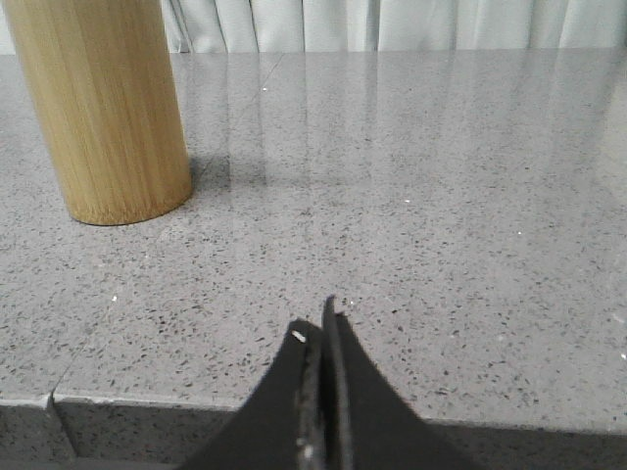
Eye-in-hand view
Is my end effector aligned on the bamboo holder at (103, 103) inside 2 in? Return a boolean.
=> false
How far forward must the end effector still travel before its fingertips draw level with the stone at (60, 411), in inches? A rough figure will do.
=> 2 in
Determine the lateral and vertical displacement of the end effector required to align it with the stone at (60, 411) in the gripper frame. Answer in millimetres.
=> left: 99 mm, down: 62 mm
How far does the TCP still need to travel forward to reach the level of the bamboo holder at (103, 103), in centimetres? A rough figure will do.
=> 17 cm
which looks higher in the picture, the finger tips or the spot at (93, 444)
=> the finger tips
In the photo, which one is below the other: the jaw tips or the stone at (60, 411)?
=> the stone at (60, 411)
